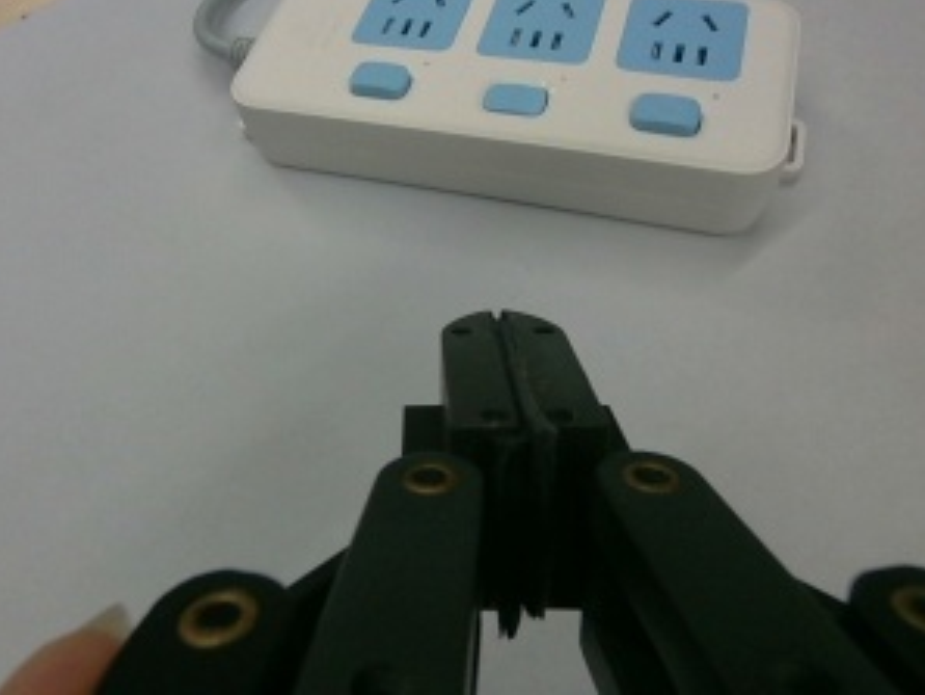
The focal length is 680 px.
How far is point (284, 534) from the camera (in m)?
0.171
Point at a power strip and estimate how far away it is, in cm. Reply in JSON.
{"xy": [531, 79], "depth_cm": 19.8}
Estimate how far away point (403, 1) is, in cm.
22.3
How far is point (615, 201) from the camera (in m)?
0.197
